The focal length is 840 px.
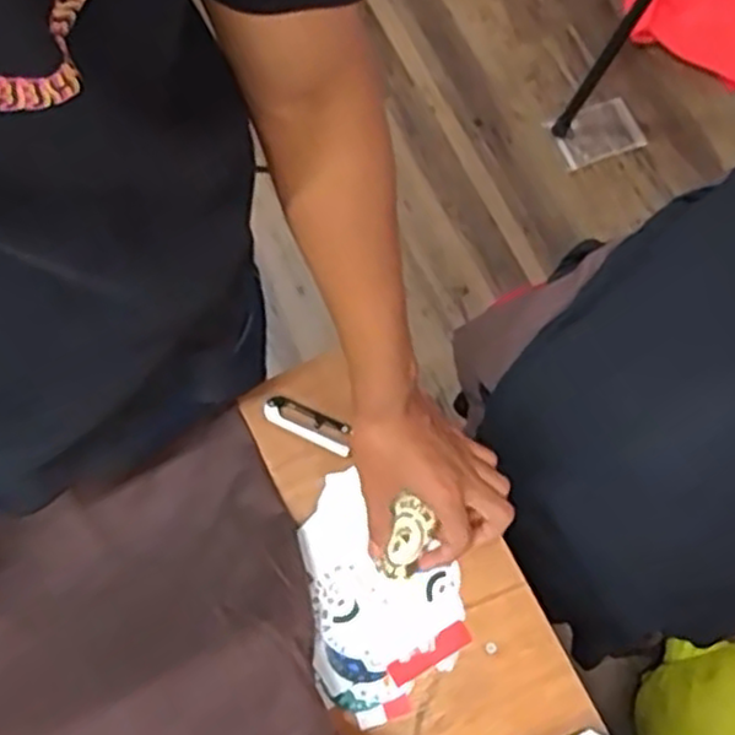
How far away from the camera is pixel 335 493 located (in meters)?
0.70

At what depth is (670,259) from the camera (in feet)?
3.04

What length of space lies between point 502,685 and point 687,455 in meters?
0.34

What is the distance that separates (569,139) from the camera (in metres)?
1.73

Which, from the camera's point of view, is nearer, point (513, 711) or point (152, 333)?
point (152, 333)

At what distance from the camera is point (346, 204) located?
20.04 inches

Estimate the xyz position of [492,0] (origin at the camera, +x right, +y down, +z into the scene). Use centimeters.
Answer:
(28.1, -82.4, 187.1)

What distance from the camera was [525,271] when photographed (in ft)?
5.37

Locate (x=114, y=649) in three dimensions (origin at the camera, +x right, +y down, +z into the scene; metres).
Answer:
(-0.181, 0.202, 0.610)

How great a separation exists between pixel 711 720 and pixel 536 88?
1251 millimetres

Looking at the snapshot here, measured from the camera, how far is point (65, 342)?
1.393 feet

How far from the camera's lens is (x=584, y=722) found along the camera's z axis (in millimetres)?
645

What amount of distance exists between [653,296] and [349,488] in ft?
1.38

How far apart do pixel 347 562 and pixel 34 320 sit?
36.4 cm

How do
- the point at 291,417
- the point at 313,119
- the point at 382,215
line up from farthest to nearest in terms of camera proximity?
the point at 291,417 → the point at 382,215 → the point at 313,119

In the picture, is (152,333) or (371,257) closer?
(152,333)

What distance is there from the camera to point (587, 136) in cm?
175.4

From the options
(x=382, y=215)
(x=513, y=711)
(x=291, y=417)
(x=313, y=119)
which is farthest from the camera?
(x=291, y=417)

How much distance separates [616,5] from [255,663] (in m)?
1.77

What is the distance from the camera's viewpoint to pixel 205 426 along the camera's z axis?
714 mm

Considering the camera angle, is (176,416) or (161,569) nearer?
(176,416)

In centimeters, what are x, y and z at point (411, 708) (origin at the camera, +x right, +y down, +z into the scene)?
(3.4, 26.2, 65.0)

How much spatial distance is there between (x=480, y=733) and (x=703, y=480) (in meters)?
0.36
